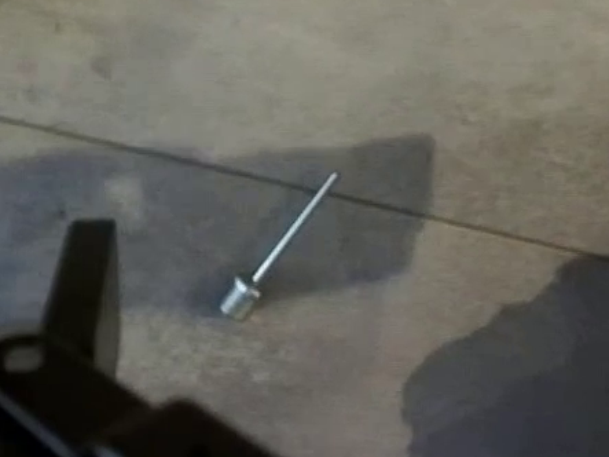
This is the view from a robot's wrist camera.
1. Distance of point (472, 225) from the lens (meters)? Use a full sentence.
Measured from the camera, point (472, 225) is 0.223m away.
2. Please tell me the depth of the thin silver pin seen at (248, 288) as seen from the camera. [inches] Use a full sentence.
The distance between the lens and the thin silver pin seen at (248, 288) is 8.6in.
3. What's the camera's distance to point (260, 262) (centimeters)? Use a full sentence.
In camera coordinates, point (260, 262) has a depth of 22.0cm.
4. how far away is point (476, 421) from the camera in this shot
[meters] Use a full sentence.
Point (476, 421) has a depth from the camera of 0.248m.
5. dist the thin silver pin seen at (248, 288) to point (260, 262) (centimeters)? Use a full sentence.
In the real scene, the thin silver pin seen at (248, 288) and point (260, 262) are separated by 0.6cm, point to point.
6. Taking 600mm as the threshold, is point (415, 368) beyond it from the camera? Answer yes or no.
No.
